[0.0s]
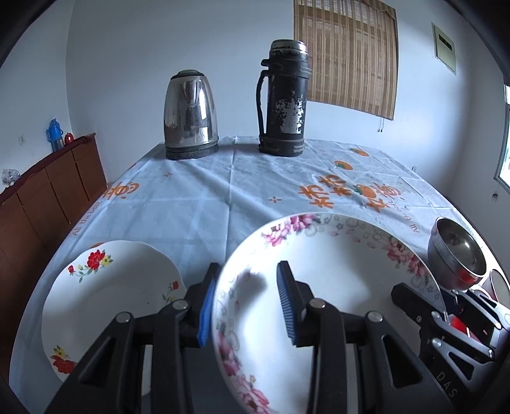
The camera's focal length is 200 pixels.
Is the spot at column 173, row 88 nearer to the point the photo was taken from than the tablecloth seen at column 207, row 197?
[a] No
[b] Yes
a
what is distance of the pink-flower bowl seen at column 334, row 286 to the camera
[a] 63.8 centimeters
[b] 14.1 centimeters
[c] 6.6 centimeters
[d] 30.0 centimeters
b
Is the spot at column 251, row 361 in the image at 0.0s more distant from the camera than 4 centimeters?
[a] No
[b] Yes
b
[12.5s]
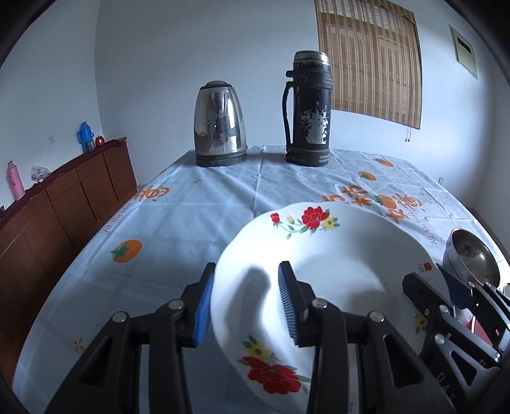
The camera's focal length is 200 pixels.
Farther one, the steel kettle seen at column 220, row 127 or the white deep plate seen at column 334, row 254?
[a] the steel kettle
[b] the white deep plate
a
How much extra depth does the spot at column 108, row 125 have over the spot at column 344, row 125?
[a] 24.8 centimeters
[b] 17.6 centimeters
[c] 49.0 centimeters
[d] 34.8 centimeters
a
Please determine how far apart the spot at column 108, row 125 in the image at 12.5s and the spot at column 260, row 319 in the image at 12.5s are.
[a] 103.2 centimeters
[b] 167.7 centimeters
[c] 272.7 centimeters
c
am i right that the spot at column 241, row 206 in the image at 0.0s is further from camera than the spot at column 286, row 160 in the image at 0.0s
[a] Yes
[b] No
b
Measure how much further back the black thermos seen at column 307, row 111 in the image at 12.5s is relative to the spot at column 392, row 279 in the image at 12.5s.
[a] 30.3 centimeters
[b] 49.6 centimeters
a
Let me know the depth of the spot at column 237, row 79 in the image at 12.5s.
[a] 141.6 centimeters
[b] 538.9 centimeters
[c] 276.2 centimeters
a
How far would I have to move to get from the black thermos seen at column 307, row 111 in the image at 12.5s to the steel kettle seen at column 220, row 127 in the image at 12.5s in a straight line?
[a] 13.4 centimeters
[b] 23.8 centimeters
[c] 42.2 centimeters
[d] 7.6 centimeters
b
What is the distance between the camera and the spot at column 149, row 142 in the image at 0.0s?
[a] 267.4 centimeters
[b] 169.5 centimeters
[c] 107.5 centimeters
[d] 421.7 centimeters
b
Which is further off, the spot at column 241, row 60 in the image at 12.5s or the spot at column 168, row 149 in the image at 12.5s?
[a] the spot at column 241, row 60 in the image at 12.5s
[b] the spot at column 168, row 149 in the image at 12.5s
b
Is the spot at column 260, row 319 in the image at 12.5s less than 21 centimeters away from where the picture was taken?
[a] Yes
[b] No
a
